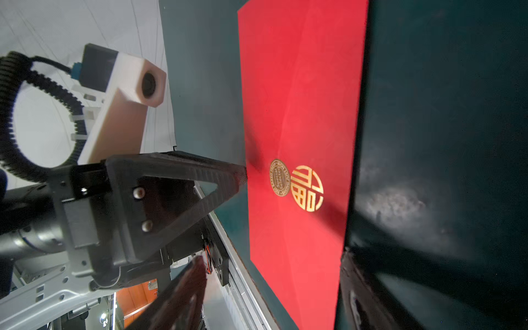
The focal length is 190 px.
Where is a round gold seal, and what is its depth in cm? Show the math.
Location: (279, 174)
Edge pixels: (278, 160), (281, 196)
Apparent size = √((281 − 278)² + (196 − 160)²) = 36 px
Real size ≈ 2.5 cm
Depth = focal length × real size / apparent size = 190 × 2.5 / 36 = 13.2 cm
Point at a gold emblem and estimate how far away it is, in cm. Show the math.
Location: (307, 191)
Edge pixels: (307, 166), (307, 210)
Apparent size = 210 − 166 = 44 px
Real size ≈ 2.6 cm
Depth = focal length × real size / apparent size = 190 × 2.6 / 44 = 11.2 cm
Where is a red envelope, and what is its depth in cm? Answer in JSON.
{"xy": [301, 38], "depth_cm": 9.7}
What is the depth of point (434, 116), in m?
0.060
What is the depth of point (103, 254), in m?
0.112
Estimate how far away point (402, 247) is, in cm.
7.4
